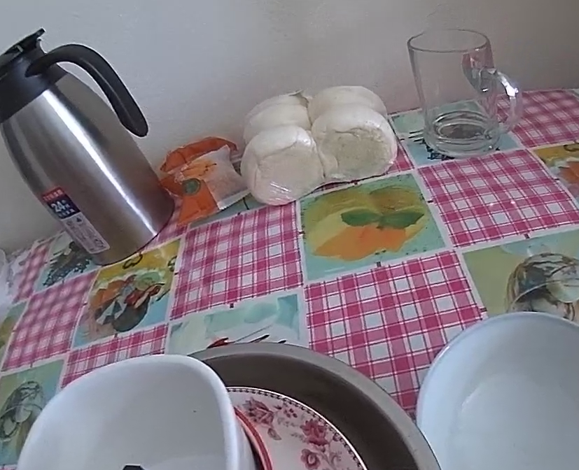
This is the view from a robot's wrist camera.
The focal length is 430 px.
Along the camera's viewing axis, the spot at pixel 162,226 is forty-nine centimetres out.
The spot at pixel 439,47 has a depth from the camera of thirty-nine centimetres.
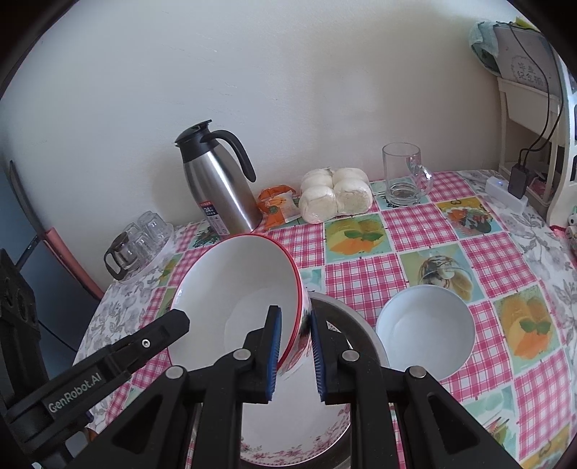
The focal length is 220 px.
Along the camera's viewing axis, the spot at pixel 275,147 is fifty-two centimetres out.
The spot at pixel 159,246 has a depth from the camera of sixty centimetres.
